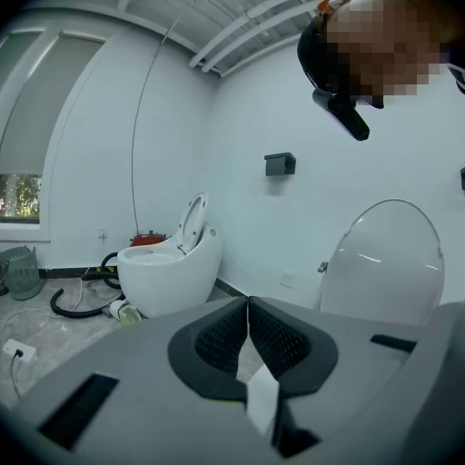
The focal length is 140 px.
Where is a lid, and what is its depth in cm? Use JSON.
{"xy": [188, 217], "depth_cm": 102.9}
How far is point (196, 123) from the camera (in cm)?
139.8
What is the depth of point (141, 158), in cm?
109.0
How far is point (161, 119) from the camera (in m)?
1.109
